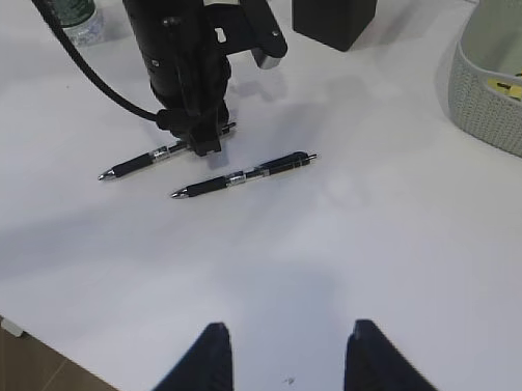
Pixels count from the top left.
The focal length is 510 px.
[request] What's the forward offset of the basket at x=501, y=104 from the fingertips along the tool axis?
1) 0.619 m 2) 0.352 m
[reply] 2
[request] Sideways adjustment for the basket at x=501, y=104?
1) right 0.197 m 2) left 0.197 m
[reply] 1
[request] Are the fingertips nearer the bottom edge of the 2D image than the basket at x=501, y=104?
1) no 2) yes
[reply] 2
